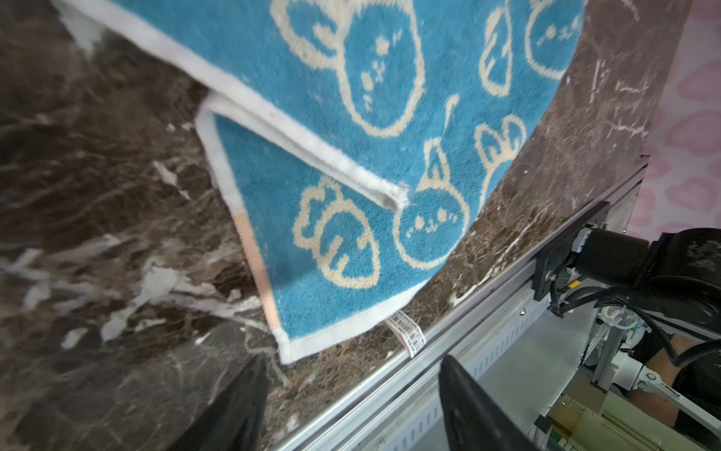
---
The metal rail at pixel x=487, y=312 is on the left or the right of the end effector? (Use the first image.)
right
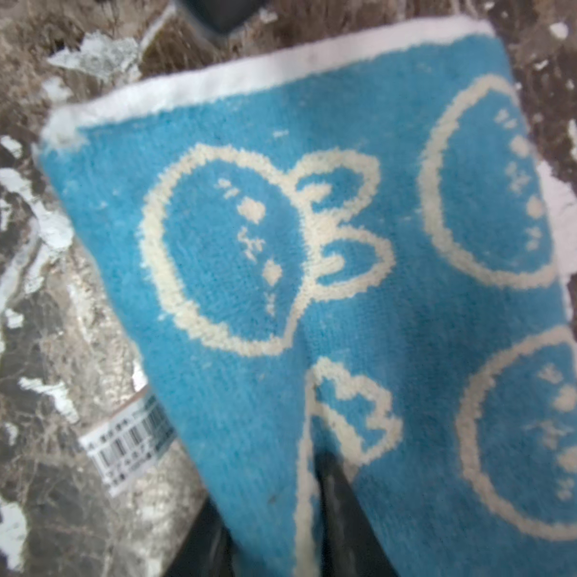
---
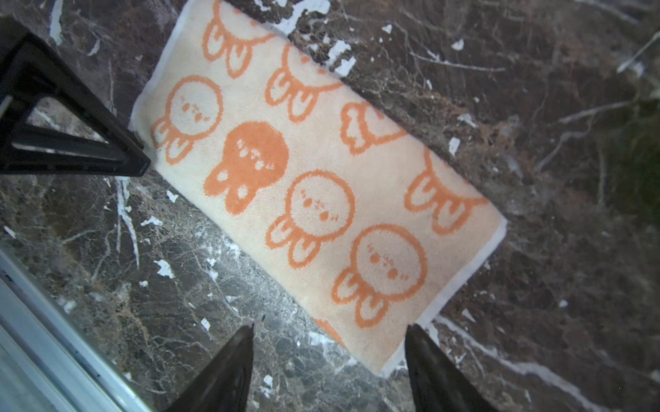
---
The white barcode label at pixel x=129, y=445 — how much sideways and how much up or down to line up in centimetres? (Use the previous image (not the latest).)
left: 4, up: 0
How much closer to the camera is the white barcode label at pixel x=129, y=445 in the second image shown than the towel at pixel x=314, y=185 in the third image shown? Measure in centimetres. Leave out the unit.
7
